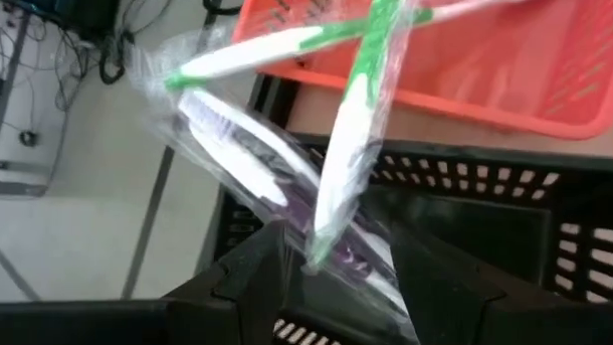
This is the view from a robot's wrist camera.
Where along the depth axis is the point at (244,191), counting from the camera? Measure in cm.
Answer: Approx. 13.9cm.
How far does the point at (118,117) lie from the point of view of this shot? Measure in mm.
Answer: Approx. 1736mm.
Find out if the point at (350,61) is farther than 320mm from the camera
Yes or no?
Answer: No.
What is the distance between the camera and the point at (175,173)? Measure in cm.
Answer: Approx. 146.8cm.
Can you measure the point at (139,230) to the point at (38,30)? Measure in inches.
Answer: Approx. 57.7in.
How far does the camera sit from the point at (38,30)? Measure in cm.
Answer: Approx. 195.2cm.
